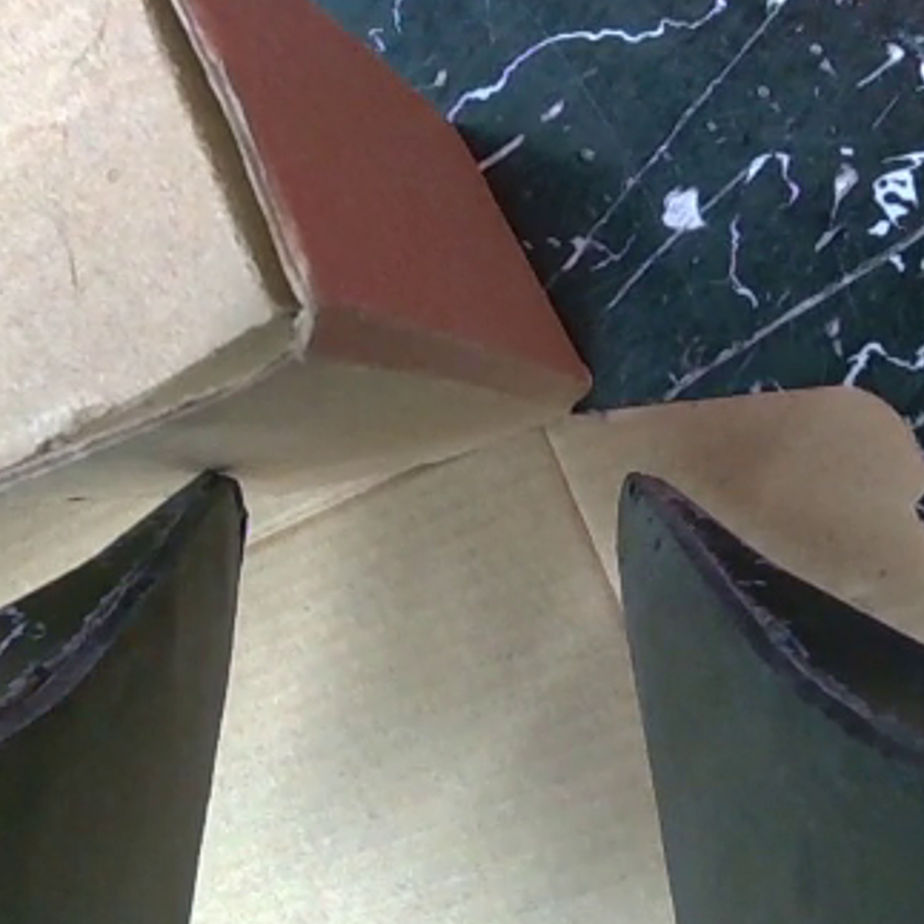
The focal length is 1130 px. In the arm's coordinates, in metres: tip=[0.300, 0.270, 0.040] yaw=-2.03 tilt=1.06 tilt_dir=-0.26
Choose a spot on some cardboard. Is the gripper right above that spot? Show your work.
Cardboard: pixel (81, 195)
Spot straight below the gripper: (495, 514)
Gap right in the image ≈ -0.009 m
Gap up in the image ≈ 0.026 m
Image right, in the arm's axes = (cos(yaw), sin(yaw)) = (cos(-2.03), sin(-2.03)) = (-0.443, -0.896)
Image up, in the arm's axes = (-sin(yaw), cos(yaw)) = (0.896, -0.443)
Move = gap right × image right + gap up × image up = -0.009 × (-0.443, -0.896) + 0.026 × (0.896, -0.443) = (0.027, -0.003) m
New position = tip + move = (0.300, 0.270) + (0.027, -0.003) = (0.327, 0.267) m
Length of the move = √(0.027² + (-0.003)²) = 0.027 m
Lined up (within 0.02 m)? 0.027 ≥ 0.02, so no
